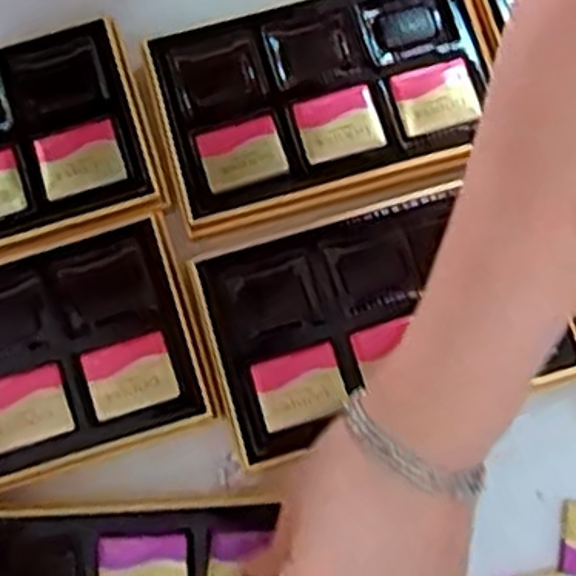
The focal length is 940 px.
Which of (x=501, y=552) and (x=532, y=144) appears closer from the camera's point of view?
(x=532, y=144)

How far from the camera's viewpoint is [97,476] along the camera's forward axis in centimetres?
43.4

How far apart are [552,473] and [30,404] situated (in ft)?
0.82

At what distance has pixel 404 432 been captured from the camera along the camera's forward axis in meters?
0.34

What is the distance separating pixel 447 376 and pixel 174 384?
5.91 inches

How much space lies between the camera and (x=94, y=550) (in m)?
0.43

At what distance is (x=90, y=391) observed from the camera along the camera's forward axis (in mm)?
435

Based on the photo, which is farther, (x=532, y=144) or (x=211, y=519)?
(x=211, y=519)

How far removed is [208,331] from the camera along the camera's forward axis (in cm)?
44.4

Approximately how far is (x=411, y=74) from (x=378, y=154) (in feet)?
0.15

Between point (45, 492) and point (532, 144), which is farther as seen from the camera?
point (45, 492)

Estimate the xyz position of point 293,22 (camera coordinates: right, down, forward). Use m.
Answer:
(0.003, -0.135, 0.467)

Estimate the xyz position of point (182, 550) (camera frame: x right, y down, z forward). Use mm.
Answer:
(-46, 115, 424)

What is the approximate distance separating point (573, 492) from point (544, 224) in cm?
20.0

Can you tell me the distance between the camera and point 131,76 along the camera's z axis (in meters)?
0.47

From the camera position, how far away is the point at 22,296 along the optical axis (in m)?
0.45

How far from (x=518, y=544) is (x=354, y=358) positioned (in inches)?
4.63

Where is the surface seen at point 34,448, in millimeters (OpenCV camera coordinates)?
(-115, 72, 433)

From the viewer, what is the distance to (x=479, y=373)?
32.4 centimetres

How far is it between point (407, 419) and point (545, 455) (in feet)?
0.51

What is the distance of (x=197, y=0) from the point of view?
0.50 m
